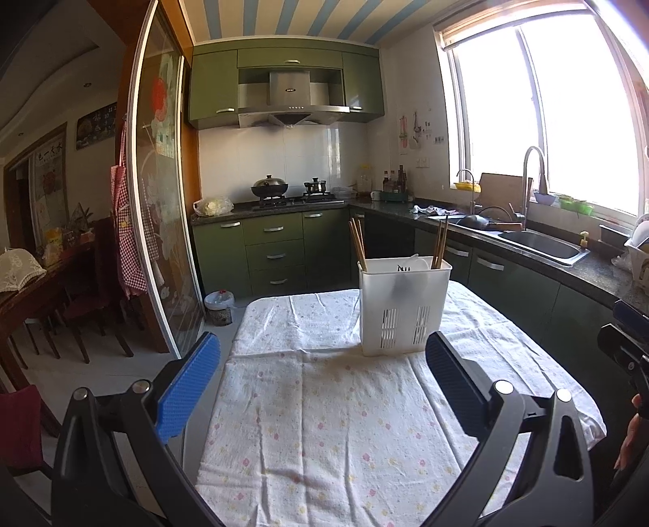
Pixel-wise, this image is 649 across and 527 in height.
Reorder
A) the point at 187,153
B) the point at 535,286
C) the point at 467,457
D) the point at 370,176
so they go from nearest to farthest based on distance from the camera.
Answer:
the point at 467,457 → the point at 535,286 → the point at 187,153 → the point at 370,176

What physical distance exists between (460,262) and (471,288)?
4.73 inches

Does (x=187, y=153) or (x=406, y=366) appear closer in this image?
(x=406, y=366)

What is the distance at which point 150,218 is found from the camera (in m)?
1.010

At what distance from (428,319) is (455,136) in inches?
66.73

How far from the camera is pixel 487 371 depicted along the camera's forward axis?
12.63 inches

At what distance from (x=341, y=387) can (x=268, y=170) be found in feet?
7.481

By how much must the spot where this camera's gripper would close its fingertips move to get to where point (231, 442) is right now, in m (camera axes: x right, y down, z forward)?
(-0.116, 0.190, 0.114)

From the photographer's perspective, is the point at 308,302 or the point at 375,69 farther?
the point at 375,69

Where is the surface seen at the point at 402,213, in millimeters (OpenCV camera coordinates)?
(472, -306, 1403)

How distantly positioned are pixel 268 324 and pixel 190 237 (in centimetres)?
156.4

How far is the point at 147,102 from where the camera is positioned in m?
0.830

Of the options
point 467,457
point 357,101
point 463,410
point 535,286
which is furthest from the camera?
point 357,101

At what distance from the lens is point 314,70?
1767mm

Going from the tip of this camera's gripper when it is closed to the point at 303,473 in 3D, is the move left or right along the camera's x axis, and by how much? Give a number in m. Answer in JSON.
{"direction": "left", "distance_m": 0.021}

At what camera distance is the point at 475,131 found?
1331 mm

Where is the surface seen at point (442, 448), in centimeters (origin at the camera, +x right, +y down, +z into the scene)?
(14.6, 22.2, 21.5)

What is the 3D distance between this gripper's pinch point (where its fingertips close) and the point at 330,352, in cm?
31.7

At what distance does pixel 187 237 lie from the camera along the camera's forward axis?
1.648 metres

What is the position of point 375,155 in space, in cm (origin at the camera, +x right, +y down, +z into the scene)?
(54.2, -111.9, 233.4)

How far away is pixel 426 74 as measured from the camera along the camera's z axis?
142.6cm

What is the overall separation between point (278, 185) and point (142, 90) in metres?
1.352

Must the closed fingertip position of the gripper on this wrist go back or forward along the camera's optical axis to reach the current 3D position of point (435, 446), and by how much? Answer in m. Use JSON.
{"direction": "forward", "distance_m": 0.092}

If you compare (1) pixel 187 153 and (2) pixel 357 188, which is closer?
(1) pixel 187 153

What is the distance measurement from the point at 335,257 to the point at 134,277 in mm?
1566

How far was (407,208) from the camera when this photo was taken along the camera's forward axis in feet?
5.159

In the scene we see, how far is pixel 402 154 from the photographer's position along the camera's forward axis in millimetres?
2008
